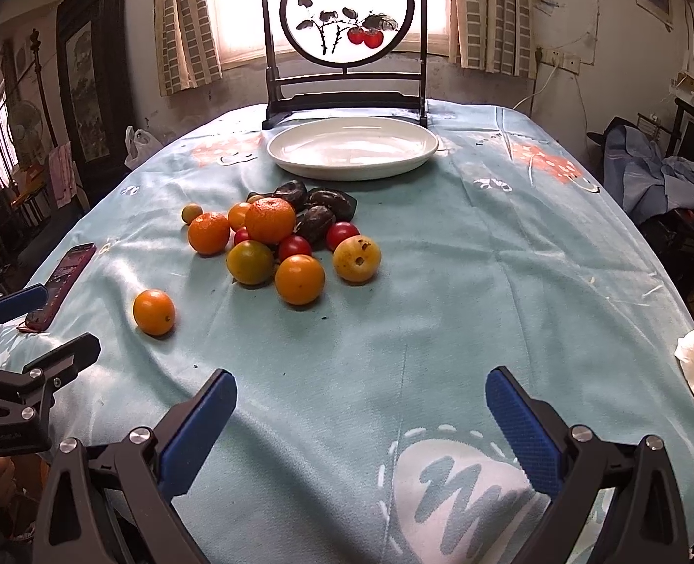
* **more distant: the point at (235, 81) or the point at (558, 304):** The point at (235, 81)
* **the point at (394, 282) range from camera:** 0.244 meters
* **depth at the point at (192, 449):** 0.072 meters
